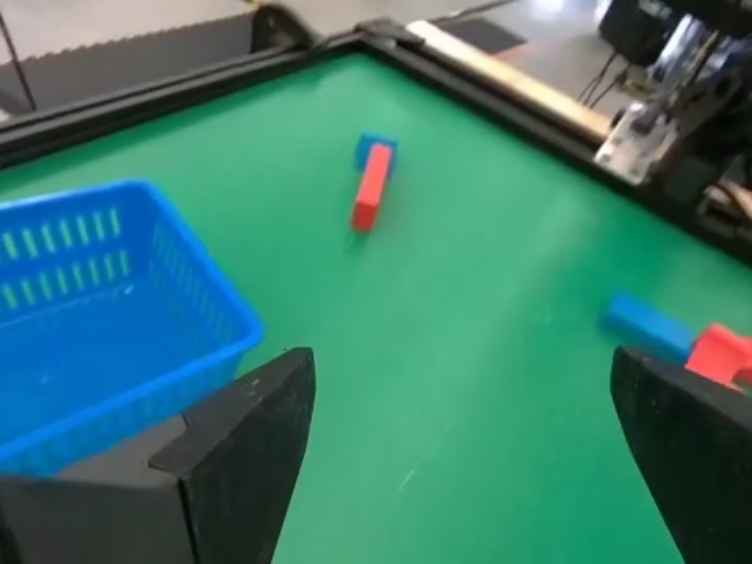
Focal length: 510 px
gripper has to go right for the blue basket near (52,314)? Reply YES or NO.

NO

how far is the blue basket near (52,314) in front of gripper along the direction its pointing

Around 12.3 cm forward.

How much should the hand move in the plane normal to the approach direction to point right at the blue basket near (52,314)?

Move 18.4 cm left and 3.8 cm down.

